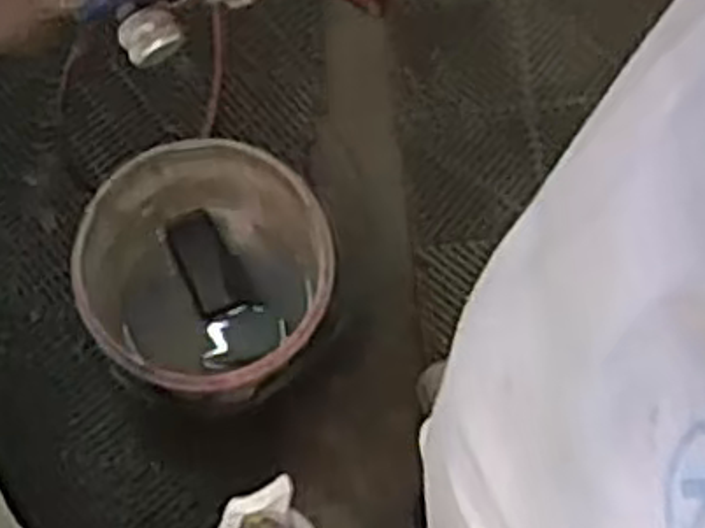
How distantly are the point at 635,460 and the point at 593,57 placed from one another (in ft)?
4.660

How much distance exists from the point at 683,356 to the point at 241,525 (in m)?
0.406

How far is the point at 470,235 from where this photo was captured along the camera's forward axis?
163.3cm

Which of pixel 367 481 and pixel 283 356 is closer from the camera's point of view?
pixel 283 356

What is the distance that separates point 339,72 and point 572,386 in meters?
1.318

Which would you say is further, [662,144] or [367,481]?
[367,481]

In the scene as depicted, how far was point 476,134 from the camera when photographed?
5.365 ft

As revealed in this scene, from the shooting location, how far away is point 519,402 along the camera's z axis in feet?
1.459

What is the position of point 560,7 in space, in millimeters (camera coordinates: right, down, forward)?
(315, -389, 1755)

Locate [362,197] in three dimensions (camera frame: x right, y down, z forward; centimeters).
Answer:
(1.3, -9.4, 161.9)

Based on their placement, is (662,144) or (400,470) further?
(400,470)

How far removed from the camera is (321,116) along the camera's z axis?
1.649 metres

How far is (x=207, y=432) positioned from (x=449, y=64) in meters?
0.647

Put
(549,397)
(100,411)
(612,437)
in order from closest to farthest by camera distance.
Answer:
(612,437) < (549,397) < (100,411)

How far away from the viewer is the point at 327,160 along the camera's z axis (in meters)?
1.635

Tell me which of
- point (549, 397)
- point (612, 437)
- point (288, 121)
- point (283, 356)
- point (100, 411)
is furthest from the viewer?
point (288, 121)

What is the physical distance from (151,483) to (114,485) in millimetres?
47

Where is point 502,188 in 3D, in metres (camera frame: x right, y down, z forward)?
(0.213, -0.107, 1.640)

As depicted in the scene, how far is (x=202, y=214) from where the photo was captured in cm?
151.3

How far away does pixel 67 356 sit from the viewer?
5.084 ft

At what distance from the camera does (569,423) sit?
0.393m

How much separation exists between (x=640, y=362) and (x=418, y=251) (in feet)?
4.165

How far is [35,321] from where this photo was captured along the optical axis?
1.595 meters
